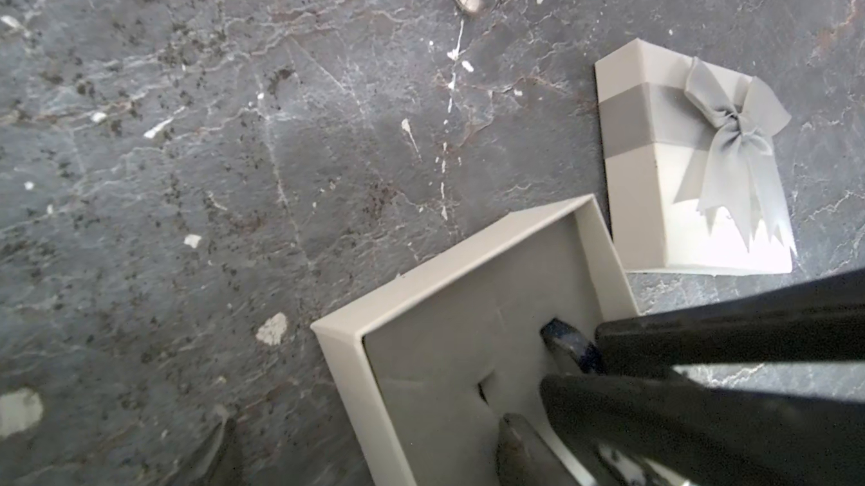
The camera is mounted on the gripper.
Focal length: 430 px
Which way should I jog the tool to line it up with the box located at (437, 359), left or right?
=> right
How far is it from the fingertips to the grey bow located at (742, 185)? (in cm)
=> 15.4 cm
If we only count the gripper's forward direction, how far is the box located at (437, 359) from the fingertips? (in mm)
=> 7 mm
